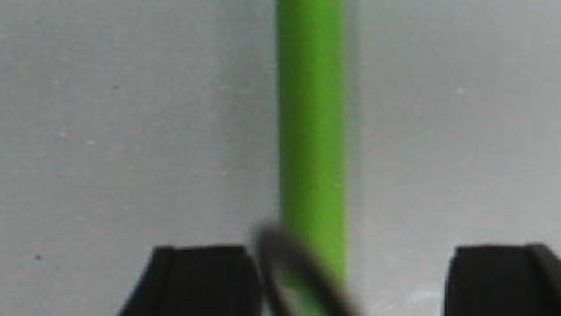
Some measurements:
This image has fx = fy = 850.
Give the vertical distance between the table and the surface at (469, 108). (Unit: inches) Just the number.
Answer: 0.0
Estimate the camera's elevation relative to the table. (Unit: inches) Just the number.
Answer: 8.2
